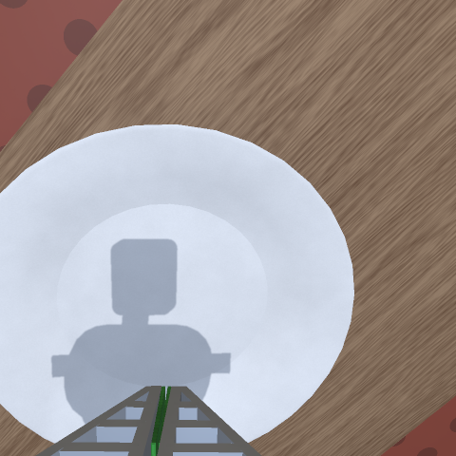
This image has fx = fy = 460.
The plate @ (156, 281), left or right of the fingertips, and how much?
Something like 19 millimetres to the left.
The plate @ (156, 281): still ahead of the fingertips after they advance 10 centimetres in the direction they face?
Yes.
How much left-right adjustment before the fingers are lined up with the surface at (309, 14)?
Just about 67 millimetres to the right.
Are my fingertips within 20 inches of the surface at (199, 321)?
Yes.
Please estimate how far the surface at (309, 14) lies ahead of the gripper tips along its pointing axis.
Something like 133 millimetres.
